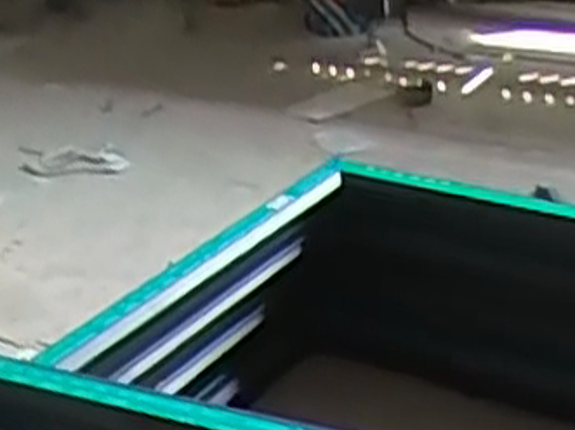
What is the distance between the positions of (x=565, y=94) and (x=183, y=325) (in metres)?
1.221

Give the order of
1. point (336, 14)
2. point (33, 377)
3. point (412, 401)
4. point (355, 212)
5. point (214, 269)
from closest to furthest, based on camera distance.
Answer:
1. point (33, 377)
2. point (214, 269)
3. point (355, 212)
4. point (412, 401)
5. point (336, 14)

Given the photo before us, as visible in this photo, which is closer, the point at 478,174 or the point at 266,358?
the point at 266,358

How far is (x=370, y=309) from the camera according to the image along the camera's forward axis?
4.567ft

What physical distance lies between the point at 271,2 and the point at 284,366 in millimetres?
1580

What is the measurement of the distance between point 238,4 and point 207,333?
5.537ft

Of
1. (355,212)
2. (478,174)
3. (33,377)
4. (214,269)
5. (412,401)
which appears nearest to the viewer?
(33,377)

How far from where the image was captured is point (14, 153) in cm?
200.8

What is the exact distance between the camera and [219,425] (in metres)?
0.750

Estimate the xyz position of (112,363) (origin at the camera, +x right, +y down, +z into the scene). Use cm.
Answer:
(-16.8, 14.3, 105.1)

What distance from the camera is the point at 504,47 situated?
7.832 ft

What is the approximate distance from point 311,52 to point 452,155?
0.522 m

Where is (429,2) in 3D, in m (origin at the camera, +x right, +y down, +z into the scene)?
(0.341, -0.512, 2.712)

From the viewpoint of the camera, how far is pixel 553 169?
1.864 meters

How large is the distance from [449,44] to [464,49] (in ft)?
0.154

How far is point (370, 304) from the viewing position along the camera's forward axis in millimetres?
1385

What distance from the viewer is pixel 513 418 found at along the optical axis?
1.376m

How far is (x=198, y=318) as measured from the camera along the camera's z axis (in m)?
1.220

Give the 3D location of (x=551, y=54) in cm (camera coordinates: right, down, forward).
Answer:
(54.3, -33.1, 233.7)

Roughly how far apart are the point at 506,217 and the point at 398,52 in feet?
4.341

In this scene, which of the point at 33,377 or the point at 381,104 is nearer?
the point at 33,377

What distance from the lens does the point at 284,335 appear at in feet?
4.316
